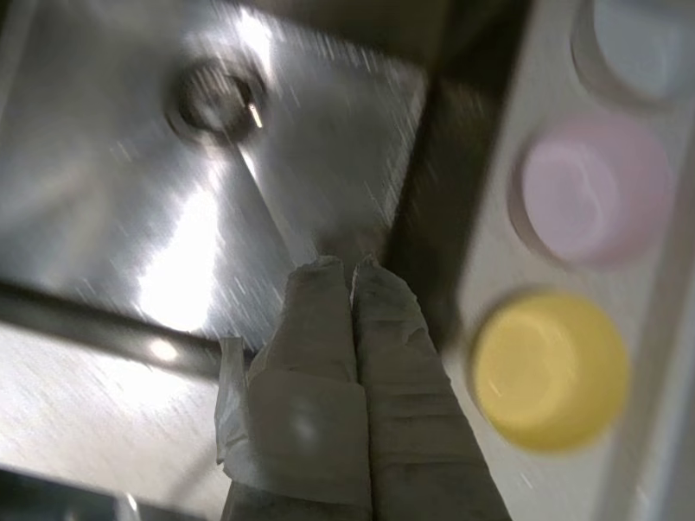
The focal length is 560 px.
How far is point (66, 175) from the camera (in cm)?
62.7
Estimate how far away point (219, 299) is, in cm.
63.3
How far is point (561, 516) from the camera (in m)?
0.442
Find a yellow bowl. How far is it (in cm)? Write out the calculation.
Pixel: (550, 371)
Edges: (549, 291), (549, 453)
Apparent size = 453 - 291 = 162 px
Actual size: about 12.8 cm
Distance = focal length * actual size / apparent size = 560 * 12.8 / 162 = 44.2 cm
